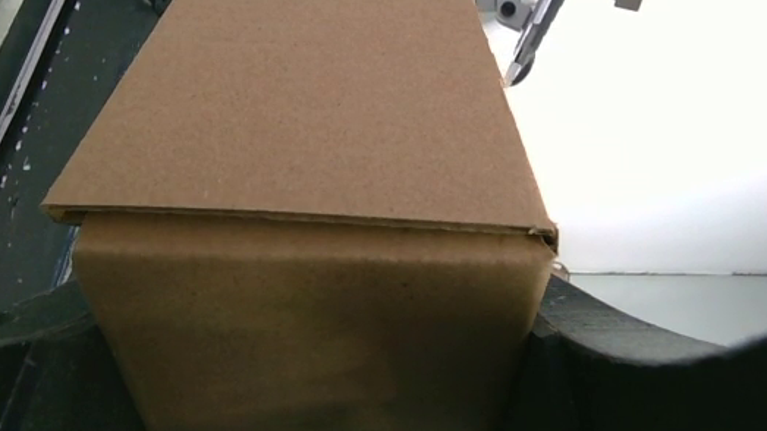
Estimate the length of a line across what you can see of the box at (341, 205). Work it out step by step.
Actual size ≈ 5.8 cm
Edge pixels: (87, 297), (520, 142)
Apparent size = sqrt((520 - 87)^2 + (297 - 142)^2) = 460 px
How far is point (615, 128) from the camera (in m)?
1.44
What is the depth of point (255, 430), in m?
0.08
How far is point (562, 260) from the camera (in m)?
2.20
